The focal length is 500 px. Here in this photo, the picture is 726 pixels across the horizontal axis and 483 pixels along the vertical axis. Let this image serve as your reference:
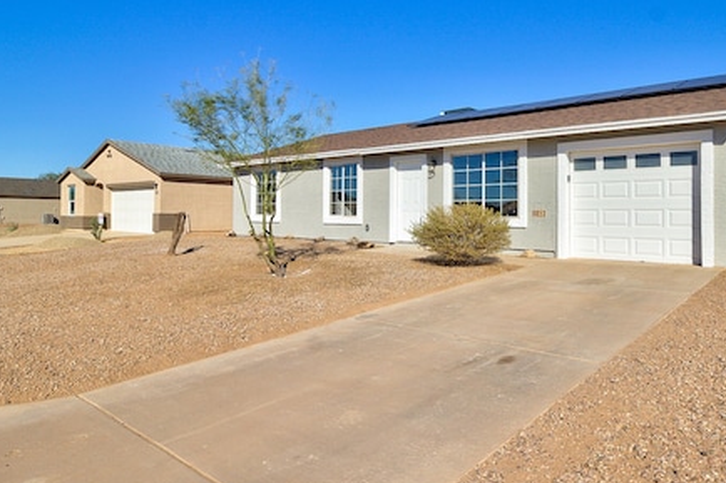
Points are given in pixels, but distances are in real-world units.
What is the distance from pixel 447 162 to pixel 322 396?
10633 mm

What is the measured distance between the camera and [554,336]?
5610 mm

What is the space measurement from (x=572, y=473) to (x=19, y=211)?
51.7 metres

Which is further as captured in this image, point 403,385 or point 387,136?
point 387,136

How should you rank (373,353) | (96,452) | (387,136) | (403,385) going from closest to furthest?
(96,452) < (403,385) < (373,353) < (387,136)

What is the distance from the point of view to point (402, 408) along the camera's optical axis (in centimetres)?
403

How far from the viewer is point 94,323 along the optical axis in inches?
279

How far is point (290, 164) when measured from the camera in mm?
11502

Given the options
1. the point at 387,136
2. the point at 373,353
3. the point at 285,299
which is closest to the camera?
the point at 373,353

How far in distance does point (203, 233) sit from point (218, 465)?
74.8 ft

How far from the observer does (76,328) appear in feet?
22.6

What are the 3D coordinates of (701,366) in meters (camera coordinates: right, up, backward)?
(3.08, -1.14, -4.32)

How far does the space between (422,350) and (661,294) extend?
440 centimetres

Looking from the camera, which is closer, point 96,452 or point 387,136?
point 96,452

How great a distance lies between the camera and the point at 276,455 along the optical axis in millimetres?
3463

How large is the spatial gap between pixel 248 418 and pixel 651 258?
387 inches

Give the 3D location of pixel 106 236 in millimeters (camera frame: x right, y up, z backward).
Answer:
(-12215, 336, -25830)

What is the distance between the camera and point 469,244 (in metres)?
10.5

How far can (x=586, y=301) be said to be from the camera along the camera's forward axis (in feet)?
23.6

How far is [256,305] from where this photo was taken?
7.81 meters

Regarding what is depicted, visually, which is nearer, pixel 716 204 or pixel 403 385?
pixel 403 385

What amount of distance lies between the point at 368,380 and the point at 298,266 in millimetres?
6964

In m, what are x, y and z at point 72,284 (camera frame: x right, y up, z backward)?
(-5.20, -0.75, -9.85)
